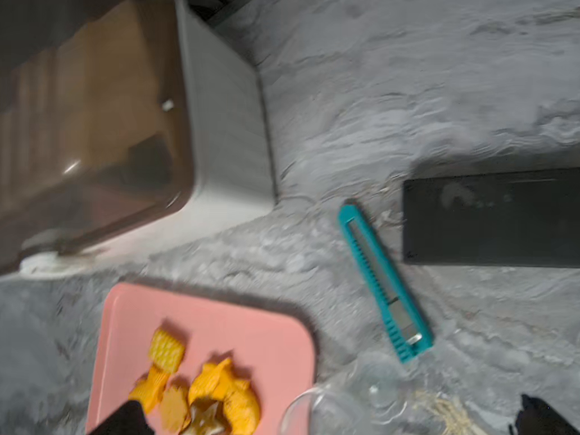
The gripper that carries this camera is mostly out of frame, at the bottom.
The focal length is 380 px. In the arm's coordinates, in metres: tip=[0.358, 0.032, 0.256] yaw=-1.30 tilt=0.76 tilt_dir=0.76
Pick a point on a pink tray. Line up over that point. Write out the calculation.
Pink tray: at (268, 345)
Where the gripper would land: (456, 328)
Error right in the picture: about -0.187 m
Error up in the picture: about -0.025 m
Picture right, in the arm's axes = (cos(yaw), sin(yaw)) = (cos(-1.30), sin(-1.30)) = (0.267, -0.964)
Picture up, in the arm's axes = (-sin(yaw), cos(yaw)) = (0.964, 0.267)
Move = error right * picture right + error up * picture up = -0.187 * (0.267, -0.964) + (-0.025) * (0.964, 0.267) = (-0.074, 0.174) m
Target = tip + move = (0.358, 0.032) + (-0.074, 0.174) = (0.284, 0.206) m
Distance to move = sqrt((-0.074)^2 + 0.174^2) = 0.189 m
Already lined up (within 0.02 m)? 0.189 >= 0.02, so no
